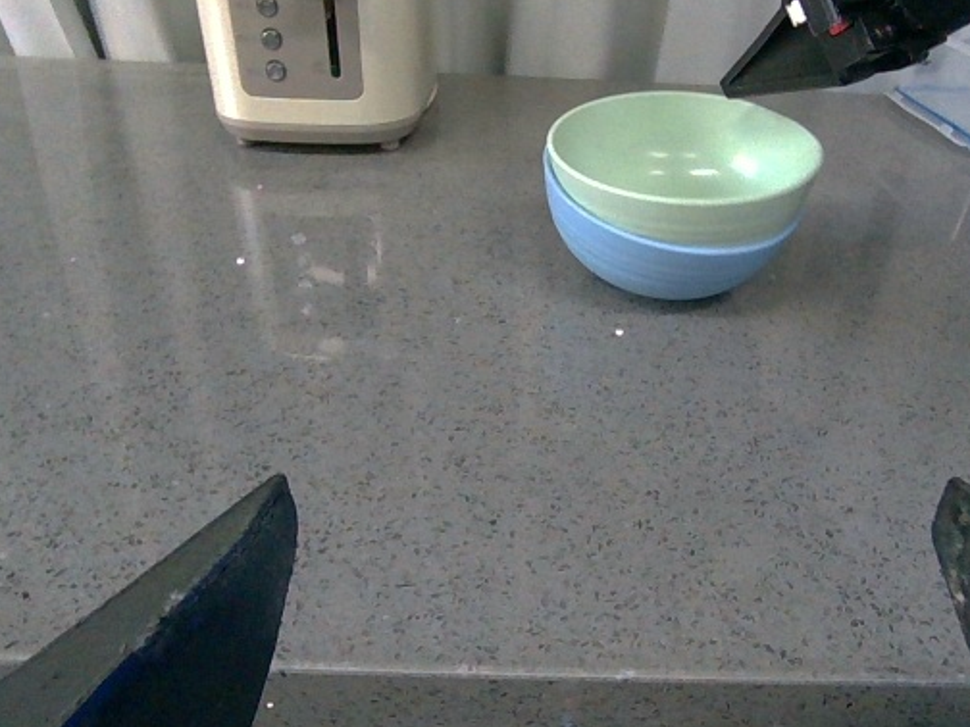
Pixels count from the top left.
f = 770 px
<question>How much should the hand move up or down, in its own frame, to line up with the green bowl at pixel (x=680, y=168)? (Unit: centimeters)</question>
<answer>6.8 down</answer>
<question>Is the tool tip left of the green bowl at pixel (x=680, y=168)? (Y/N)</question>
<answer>Y</answer>
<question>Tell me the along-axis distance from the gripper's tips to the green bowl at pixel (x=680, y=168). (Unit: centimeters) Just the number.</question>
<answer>36.9</answer>
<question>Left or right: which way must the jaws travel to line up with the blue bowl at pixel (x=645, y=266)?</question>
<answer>right</answer>
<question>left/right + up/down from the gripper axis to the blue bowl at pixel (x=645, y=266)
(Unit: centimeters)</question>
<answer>4.4 right / 8.4 down</answer>
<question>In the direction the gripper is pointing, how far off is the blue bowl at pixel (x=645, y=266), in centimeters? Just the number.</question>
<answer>26.4</answer>
